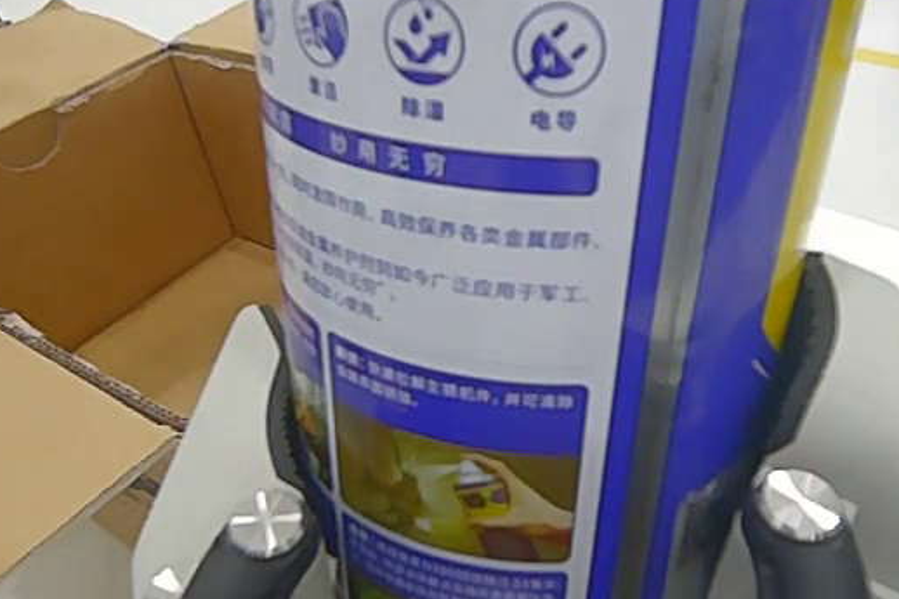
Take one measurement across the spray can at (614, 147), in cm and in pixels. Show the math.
Real size: about 5.6 cm
Edges: (268, 147), (826, 147)
Size in the image = 826 - 268 = 558 px
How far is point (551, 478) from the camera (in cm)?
8.8
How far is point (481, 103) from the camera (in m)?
0.070
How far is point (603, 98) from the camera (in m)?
0.069
